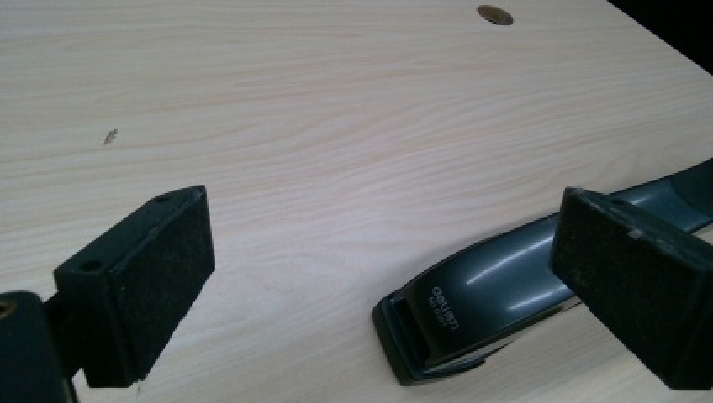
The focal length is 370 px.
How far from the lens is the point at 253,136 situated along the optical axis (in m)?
0.275

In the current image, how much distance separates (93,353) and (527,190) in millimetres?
296

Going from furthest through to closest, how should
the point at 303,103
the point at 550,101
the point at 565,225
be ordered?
the point at 550,101 > the point at 303,103 > the point at 565,225

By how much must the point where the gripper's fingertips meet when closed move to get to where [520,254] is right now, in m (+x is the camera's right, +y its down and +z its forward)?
(0.072, 0.019, 0.068)

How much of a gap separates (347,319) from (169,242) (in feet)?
0.486

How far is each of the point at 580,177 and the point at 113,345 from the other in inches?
13.72

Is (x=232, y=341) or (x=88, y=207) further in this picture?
(x=88, y=207)

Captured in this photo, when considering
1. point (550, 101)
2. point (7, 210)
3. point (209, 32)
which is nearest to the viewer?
point (7, 210)

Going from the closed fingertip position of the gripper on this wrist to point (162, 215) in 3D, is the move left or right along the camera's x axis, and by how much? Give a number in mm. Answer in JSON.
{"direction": "left", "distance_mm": 50}

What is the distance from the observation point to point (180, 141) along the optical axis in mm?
260

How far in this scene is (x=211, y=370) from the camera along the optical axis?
180 mm

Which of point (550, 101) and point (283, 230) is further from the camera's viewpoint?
point (550, 101)

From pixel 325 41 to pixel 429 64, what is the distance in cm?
10.9

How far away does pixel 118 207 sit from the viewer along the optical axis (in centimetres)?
22.2

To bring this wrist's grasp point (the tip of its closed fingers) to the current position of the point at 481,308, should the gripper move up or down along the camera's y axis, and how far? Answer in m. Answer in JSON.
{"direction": "down", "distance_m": 0.042}

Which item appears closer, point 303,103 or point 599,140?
point 303,103

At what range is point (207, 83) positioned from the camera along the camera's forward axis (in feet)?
0.987

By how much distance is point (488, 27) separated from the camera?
0.445m

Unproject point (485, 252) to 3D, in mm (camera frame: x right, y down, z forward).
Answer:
(64, 25, 182)

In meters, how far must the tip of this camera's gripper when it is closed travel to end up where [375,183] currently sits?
0.156

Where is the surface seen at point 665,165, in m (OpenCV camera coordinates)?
(0.295, -0.035, 0.346)

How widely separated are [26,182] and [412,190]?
0.249 m

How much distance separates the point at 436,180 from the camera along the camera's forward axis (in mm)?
281

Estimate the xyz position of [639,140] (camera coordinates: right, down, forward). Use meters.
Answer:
(0.284, -0.062, 0.363)

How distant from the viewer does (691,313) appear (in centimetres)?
6.2

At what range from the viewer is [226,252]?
21.7cm

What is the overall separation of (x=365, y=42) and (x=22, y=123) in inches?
11.51
